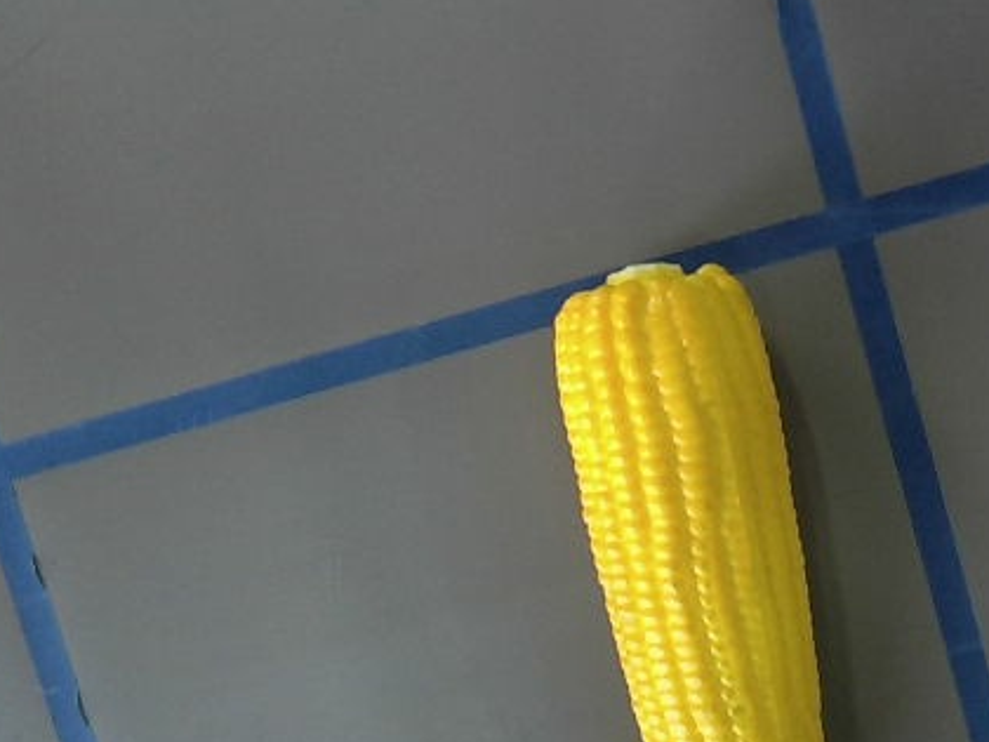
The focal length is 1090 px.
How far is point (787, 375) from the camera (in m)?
0.287
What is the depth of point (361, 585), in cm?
29.5
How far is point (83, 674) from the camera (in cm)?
29.8
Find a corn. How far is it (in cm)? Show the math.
Position in the image: (705, 608)
Endpoints: (615, 646), (812, 607)
Size in the image = √((812 - 615)² + (646 - 607)²) = 201 px
Real size ≈ 4.7 cm
Depth = focal length × real size / size in the image = 1090 × 4.7 / 201 = 25.5 cm
